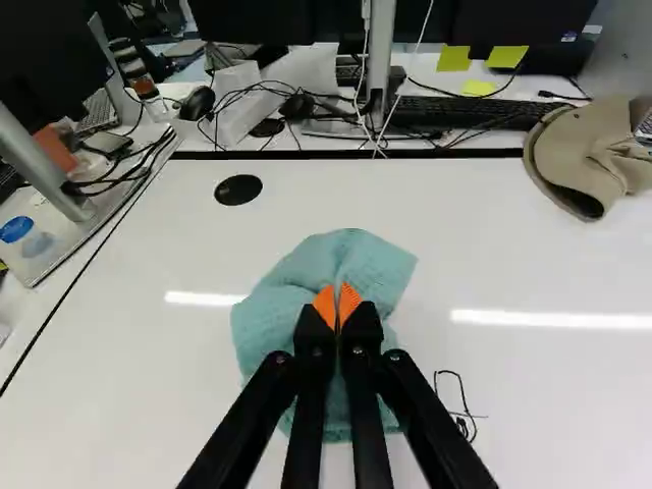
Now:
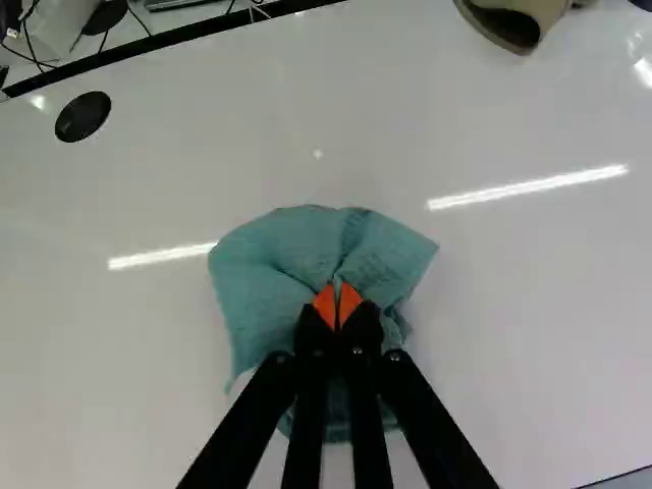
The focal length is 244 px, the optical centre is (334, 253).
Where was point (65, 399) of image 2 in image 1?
[167, 424]
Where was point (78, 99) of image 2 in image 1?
[238, 176]
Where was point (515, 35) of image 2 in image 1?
[578, 206]
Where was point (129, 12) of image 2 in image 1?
[288, 130]
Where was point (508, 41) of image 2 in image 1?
[573, 210]
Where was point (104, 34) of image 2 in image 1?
[266, 139]
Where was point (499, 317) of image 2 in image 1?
[592, 444]
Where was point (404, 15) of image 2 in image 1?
[490, 177]
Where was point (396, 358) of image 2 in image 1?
on the gripper
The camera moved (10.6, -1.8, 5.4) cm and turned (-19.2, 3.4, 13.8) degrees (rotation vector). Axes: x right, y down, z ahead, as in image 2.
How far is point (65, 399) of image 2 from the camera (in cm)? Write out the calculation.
In image 1: (167, 424)
Lens distortion: too large to triangulate
Depth ≈ 21.3 cm
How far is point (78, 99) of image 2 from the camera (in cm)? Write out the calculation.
In image 1: (238, 176)
Lens distortion: too large to triangulate
Depth ≈ 32.9 cm
